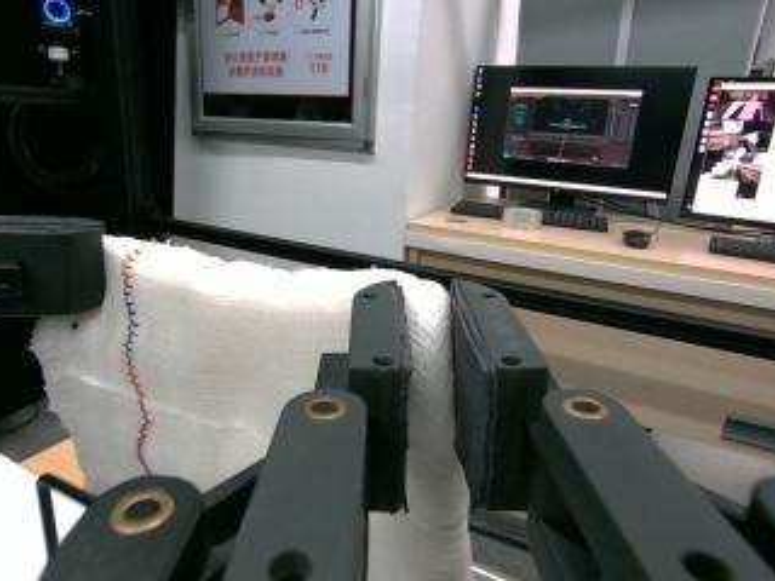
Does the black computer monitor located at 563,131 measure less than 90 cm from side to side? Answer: Yes
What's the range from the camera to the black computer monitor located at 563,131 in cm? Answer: 155.5 cm
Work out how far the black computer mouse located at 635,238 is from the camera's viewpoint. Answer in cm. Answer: 126.4 cm
